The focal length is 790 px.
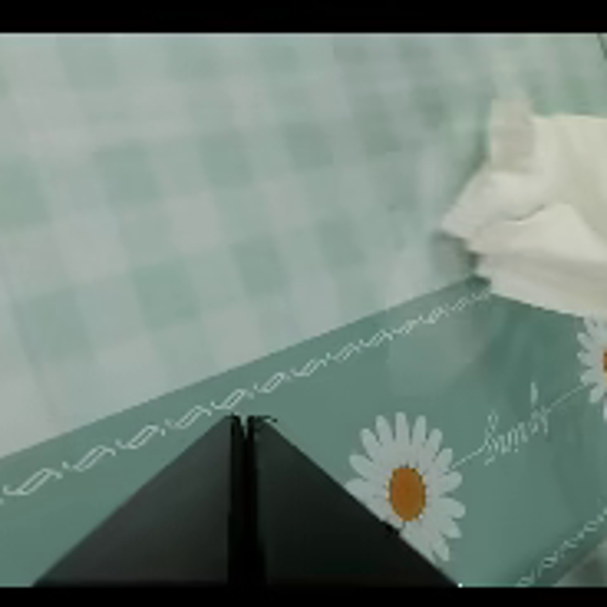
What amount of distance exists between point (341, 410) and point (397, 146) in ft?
0.75

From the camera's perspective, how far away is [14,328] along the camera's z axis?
0.42 meters

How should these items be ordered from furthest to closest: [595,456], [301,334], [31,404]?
[595,456]
[301,334]
[31,404]

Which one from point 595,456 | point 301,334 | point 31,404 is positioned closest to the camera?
point 31,404

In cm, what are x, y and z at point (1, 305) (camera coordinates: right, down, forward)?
(-16.4, 0.1, 42.2)

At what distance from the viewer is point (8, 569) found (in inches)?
15.53

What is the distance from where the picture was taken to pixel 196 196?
0.52 metres

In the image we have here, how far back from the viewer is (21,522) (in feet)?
1.32

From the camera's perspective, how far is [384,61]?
26.15 inches

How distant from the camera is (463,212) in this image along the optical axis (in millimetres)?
685

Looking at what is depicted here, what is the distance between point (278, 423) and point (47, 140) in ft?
0.75

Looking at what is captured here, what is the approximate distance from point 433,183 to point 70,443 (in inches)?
15.00

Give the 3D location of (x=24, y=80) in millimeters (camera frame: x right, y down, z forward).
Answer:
(-163, -131, 459)

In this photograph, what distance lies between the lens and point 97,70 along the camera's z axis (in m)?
0.49

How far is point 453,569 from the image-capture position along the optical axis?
58.6 cm

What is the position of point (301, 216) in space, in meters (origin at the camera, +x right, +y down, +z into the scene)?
(-0.001, -0.063, 0.570)

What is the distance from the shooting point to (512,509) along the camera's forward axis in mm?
640

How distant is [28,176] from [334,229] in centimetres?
22.9

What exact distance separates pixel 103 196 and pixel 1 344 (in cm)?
11.2

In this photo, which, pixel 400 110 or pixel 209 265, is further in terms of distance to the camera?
pixel 400 110

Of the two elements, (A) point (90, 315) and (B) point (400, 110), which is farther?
(B) point (400, 110)

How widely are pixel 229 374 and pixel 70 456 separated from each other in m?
0.12
